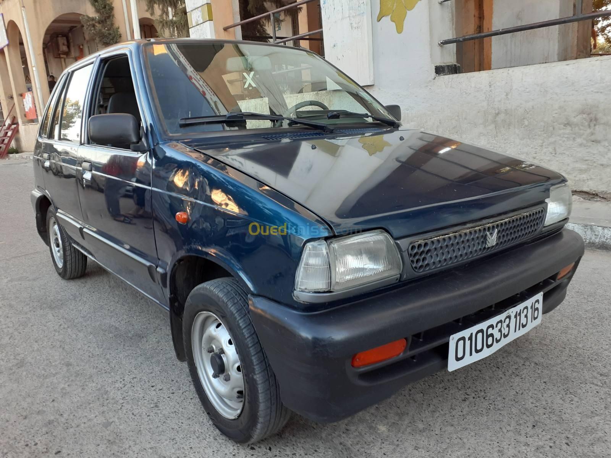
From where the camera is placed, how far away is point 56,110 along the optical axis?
153 inches

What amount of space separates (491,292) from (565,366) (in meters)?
1.01

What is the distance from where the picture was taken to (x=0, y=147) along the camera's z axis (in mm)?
19016

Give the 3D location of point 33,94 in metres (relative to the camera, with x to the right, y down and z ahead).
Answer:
(-10.09, -5.00, 18.12)

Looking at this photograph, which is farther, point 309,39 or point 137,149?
point 309,39

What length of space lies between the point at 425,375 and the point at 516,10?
7943 millimetres

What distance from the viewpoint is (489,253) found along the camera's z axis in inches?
78.6

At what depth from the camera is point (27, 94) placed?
18625 mm

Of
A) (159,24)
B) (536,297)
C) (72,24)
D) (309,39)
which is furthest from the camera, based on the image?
(72,24)

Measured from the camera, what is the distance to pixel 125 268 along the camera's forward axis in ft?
9.32

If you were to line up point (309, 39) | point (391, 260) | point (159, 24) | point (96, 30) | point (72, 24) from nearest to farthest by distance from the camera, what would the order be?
point (391, 260) → point (309, 39) → point (159, 24) → point (96, 30) → point (72, 24)

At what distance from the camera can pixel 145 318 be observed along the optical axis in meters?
3.42

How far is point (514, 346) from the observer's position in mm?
2730

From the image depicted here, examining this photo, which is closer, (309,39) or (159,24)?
(309,39)

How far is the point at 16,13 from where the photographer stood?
693 inches

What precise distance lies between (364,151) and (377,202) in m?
0.59

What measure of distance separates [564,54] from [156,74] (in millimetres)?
7413

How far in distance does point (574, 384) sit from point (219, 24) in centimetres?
951

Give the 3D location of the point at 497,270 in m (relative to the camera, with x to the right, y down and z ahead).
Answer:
(0.77, 0.17, 1.96)

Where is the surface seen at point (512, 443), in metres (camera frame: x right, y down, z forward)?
(0.84, 0.88, 2.00)

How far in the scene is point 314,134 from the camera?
2.58 metres

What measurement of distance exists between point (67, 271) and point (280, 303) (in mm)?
3163

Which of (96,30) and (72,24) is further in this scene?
(72,24)
